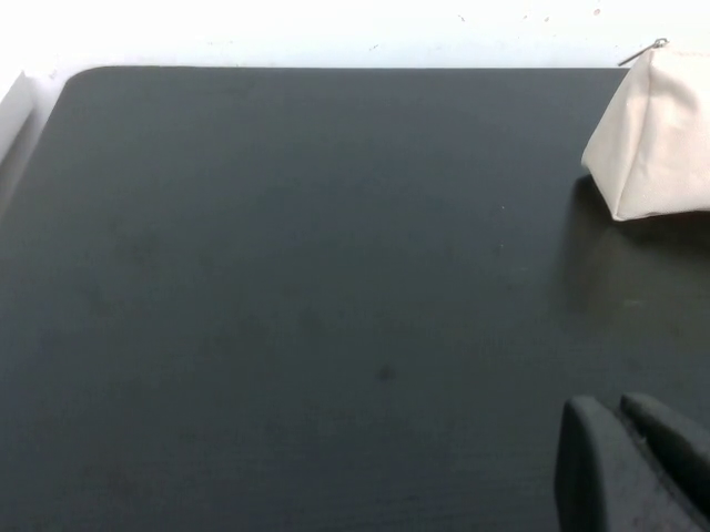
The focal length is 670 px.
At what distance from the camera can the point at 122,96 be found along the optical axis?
0.520m

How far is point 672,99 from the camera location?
0.373m

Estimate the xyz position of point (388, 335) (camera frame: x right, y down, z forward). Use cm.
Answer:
(1.9, 3.1, 33.9)

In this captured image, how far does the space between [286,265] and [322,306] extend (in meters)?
0.039

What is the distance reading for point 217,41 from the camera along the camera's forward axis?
56.7 cm

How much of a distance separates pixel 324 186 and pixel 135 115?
165 millimetres

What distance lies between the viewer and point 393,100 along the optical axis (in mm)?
535

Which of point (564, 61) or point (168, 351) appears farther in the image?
point (564, 61)

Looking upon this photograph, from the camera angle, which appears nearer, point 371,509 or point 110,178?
point 371,509

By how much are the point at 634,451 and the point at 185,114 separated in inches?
18.32

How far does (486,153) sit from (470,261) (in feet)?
0.406

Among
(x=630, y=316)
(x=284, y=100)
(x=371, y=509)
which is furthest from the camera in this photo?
(x=284, y=100)

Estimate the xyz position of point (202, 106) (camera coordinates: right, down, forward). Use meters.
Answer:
(-0.113, -0.129, 0.514)

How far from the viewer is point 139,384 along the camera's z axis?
12.19 inches

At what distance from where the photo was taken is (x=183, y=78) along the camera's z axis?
54.9 cm

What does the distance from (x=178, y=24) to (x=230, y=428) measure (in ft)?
1.275

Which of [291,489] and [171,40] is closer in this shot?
[291,489]

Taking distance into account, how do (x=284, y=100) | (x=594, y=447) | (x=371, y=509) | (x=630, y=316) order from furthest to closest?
(x=284, y=100)
(x=630, y=316)
(x=371, y=509)
(x=594, y=447)

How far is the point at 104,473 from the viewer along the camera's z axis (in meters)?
0.275

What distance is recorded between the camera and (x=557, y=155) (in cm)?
48.0

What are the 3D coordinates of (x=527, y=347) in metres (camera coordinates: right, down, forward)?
(0.089, 0.036, 0.337)

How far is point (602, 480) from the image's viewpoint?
0.281ft

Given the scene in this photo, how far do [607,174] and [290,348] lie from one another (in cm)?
23.0
